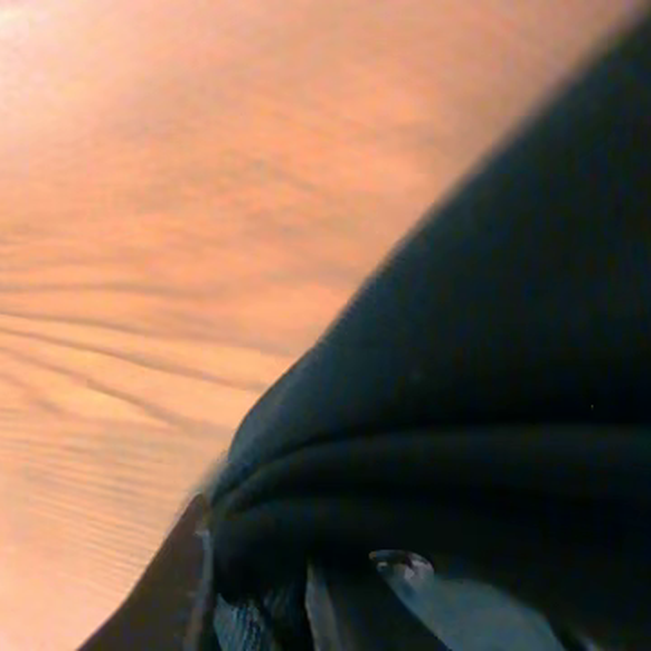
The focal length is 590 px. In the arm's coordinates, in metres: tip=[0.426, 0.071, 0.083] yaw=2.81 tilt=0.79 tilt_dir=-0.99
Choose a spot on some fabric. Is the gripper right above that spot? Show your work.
Fabric: at (523, 391)
Going straight down, the gripper lands at: (460, 451)
Error right in the image ≈ 0.019 m
Error up in the image ≈ 0.018 m
Image right, in the arm's axes = (cos(yaw), sin(yaw)) = (cos(2.81), sin(2.81)) = (-0.946, 0.326)
Image up, in the arm's axes = (-sin(yaw), cos(yaw)) = (-0.326, -0.946)
Move = error right × image right + error up × image up = 0.019 × (-0.946, 0.326) + 0.018 × (-0.326, -0.946) = (-0.024, -0.011) m
New position = tip + move = (0.426, 0.071) + (-0.024, -0.011) = (0.402, 0.060) m
Length of the move = √((-0.024)² + (-0.011)²) = 0.026 m
Lined up (within 0.02 m)? 0.026 ≥ 0.02, so no
